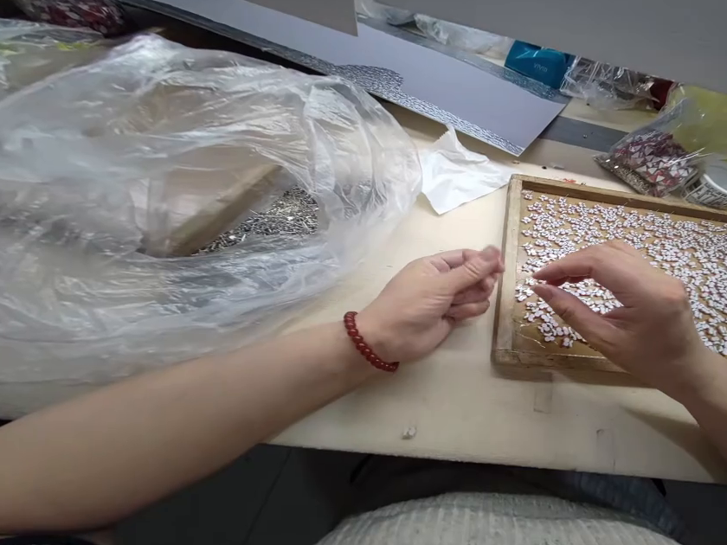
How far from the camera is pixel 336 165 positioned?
0.656 feet

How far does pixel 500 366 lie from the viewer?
212mm

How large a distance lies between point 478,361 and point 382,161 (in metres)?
0.226

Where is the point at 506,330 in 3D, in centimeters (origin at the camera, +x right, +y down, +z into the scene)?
(11.2, 6.5, 20.4)

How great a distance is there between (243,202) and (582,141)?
17.94 inches

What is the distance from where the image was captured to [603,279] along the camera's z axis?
11.3 cm

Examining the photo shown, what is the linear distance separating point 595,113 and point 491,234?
397mm

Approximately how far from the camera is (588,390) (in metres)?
0.185

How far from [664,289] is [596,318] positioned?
4.2cm

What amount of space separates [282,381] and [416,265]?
116mm

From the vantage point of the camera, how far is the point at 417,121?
0.358 m

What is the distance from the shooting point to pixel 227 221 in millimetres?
307

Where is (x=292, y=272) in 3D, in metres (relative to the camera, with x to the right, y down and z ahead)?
(-0.046, 0.000, 0.242)

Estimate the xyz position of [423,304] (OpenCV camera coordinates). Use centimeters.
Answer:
(3.6, 2.7, 17.4)

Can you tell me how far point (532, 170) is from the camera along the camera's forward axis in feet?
0.993

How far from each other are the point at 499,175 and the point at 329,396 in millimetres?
332

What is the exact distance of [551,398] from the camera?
0.629 feet

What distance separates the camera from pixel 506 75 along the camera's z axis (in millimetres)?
399
